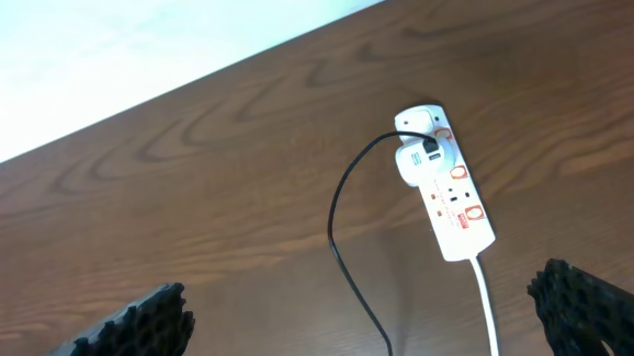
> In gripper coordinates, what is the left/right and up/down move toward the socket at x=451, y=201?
right 128 mm and down 146 mm
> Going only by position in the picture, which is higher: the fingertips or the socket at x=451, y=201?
the socket at x=451, y=201
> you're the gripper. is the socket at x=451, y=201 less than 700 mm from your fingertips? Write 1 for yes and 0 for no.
1
